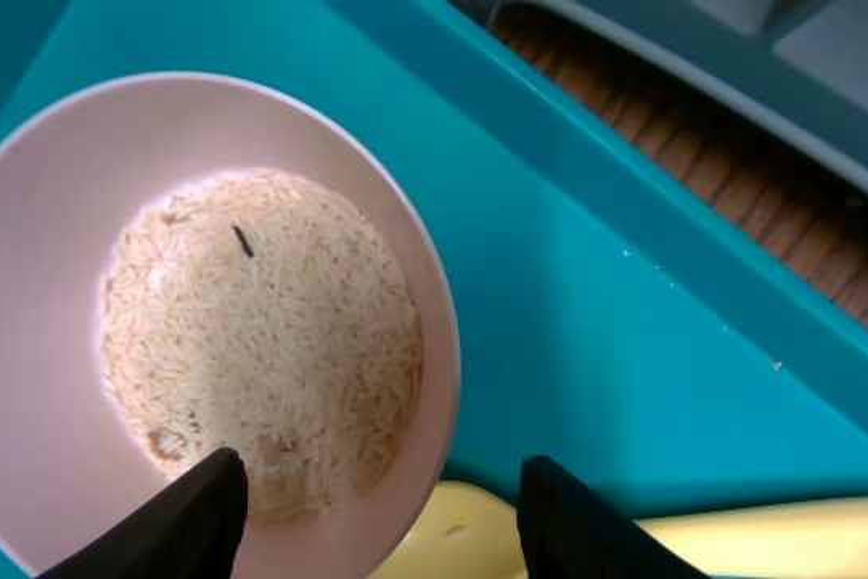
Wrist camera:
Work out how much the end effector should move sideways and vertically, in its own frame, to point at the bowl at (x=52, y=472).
Left 9.1 centimetres, down 3.5 centimetres
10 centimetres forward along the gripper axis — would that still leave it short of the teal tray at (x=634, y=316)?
No
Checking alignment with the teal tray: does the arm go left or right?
Right
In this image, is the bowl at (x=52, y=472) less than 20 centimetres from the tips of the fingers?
Yes
